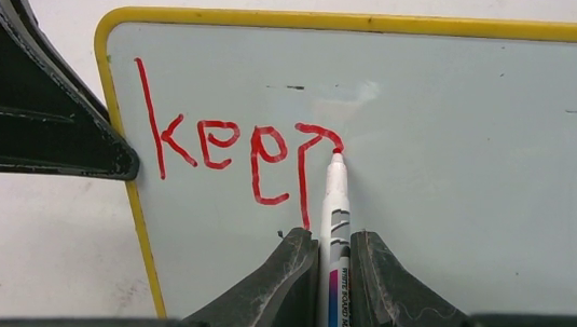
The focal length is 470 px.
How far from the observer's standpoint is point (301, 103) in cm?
19.2

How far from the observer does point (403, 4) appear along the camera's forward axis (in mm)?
494

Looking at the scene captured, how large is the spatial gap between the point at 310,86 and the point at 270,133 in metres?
0.029

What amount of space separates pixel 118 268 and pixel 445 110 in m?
0.299

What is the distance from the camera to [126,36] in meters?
0.207

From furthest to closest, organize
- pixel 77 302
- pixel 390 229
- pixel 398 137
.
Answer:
1. pixel 77 302
2. pixel 390 229
3. pixel 398 137

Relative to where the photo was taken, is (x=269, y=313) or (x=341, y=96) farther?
(x=341, y=96)

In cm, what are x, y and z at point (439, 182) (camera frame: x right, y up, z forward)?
(6.1, -0.8, 18.4)

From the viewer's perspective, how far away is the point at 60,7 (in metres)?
0.636

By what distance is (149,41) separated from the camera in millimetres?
204

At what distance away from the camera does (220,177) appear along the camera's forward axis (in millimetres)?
223

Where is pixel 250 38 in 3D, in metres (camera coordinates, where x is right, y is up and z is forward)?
(-0.014, 0.049, 0.188)

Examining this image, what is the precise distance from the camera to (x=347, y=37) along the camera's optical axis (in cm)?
17.3

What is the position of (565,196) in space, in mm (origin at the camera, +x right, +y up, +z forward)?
(105, -13, 166)

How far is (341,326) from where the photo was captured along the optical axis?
111 mm

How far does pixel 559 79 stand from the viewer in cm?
15.1

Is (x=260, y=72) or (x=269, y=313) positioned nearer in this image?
(x=269, y=313)

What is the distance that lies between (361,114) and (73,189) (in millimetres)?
338

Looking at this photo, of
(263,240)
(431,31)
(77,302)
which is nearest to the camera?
(431,31)

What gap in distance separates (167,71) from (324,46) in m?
0.071

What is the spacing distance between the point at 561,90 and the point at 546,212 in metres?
0.049

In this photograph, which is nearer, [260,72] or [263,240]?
[260,72]

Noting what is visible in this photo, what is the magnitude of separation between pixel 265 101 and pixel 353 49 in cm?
4.4
